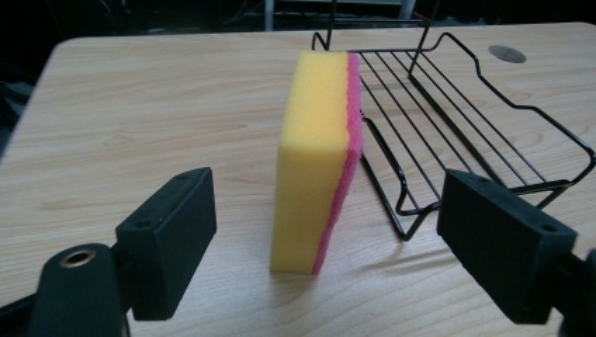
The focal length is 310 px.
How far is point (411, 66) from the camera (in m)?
0.34
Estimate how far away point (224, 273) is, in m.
0.18
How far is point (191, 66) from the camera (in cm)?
32.2
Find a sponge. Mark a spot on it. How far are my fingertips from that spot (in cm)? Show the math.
Where the fingertips would meet: at (325, 186), depth ≈ 11.2 cm
Sponge: at (318, 157), depth ≈ 10.8 cm
Forward = object depth - fingertip depth = 10.8 - 11.2 = -0.4 cm
Right of the fingertips ≈ -0.3 cm
Down from the fingertips ≈ -1.0 cm
Distance = √(forward² + right² + down²) = √((-0.4)² + (-0.3)² + (-1.0)²) = 1.1 cm
